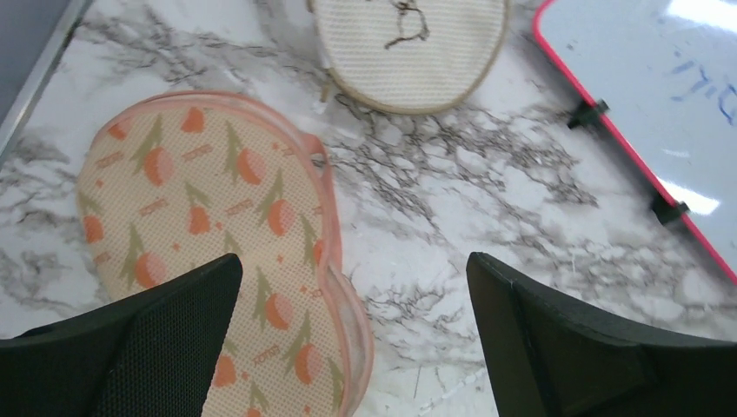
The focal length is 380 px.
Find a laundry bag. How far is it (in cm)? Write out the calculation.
Location: (408, 49)
Endpoints: (322, 57), (494, 57)
Apparent size = 494 − 322 = 172 px
Actual size ≈ 13.9 cm
Distance = focal length × actual size / apparent size = 380 × 13.9 / 172 = 30.7 cm
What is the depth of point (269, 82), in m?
0.356
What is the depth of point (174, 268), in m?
0.291
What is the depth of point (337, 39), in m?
0.278
